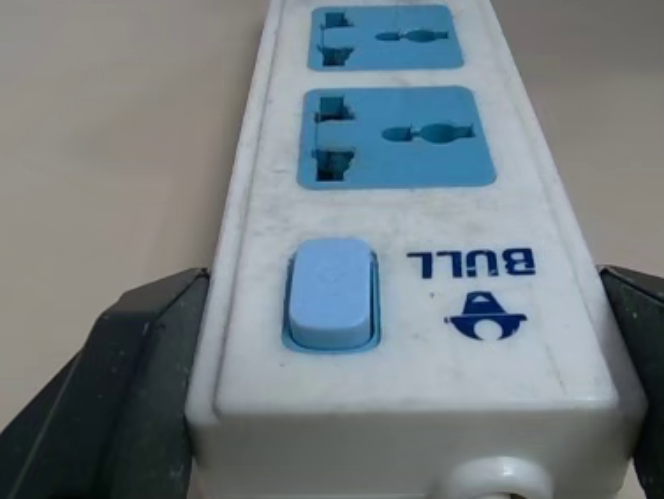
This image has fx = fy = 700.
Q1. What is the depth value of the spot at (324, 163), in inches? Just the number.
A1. 4.8

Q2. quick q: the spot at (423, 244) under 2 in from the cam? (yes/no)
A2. no

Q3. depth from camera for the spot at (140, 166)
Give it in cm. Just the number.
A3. 16.8

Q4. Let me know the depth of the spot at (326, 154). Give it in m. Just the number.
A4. 0.120

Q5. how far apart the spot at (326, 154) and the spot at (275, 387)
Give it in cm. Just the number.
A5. 5.0

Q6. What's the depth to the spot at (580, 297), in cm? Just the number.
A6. 9.2

